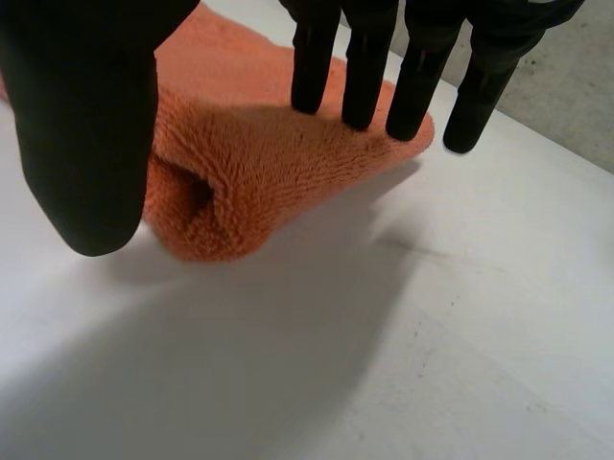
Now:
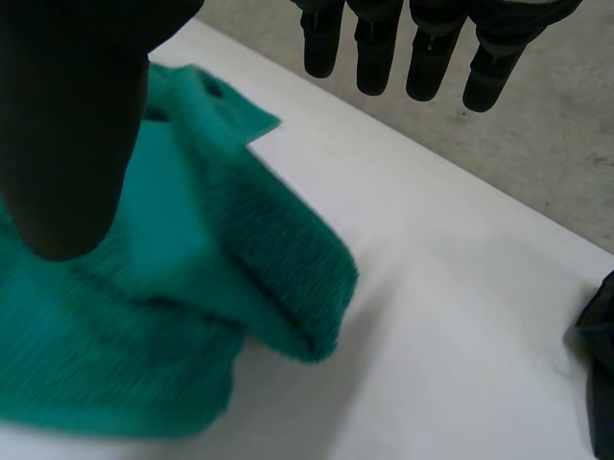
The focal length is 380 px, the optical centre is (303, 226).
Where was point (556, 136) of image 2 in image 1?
out of view
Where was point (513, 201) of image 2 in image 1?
[586, 161]
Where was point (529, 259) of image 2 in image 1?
out of view
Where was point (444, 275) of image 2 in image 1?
[547, 221]
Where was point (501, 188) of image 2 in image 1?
[570, 147]
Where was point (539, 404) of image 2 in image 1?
out of view
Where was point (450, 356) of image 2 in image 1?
[584, 306]
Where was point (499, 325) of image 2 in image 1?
out of view
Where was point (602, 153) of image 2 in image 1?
out of view
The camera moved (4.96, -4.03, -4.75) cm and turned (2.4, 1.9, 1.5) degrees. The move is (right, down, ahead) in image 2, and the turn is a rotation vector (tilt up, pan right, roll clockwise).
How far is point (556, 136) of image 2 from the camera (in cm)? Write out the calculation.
Same point in image 1: out of view, so can't triangulate
Depth by eye: about 56.1 cm
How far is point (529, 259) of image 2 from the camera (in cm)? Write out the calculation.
Same point in image 1: out of view, so can't triangulate
Depth by eye: about 43.5 cm
